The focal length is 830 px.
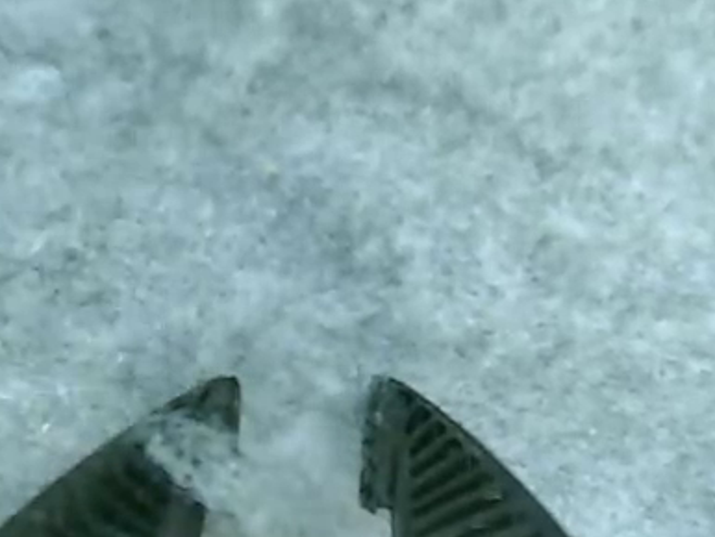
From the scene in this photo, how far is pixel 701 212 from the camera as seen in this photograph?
0.116 meters

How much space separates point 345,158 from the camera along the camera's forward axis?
0.363 ft

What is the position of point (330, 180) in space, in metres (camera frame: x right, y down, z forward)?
(-0.004, -0.012, 0.112)

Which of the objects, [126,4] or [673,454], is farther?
[673,454]

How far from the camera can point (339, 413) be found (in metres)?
0.124

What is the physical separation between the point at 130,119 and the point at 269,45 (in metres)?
0.021

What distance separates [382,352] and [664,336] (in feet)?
0.130

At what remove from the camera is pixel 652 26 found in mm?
108

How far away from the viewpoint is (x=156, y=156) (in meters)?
0.110

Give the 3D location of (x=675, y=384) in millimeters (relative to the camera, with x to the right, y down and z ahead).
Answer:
(46, 17, 124)

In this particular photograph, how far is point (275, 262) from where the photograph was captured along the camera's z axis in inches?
4.54

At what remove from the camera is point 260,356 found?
120 millimetres

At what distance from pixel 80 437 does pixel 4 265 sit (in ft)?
0.094

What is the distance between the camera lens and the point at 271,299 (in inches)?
4.61

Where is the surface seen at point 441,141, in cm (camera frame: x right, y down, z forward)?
(1.1, -1.7, 11.1)

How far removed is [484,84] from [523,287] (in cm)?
2.9

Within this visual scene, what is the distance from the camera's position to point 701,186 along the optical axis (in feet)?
0.376

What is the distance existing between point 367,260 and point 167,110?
3.4 centimetres

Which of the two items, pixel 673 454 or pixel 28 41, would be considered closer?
pixel 28 41

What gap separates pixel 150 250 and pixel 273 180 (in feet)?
0.066
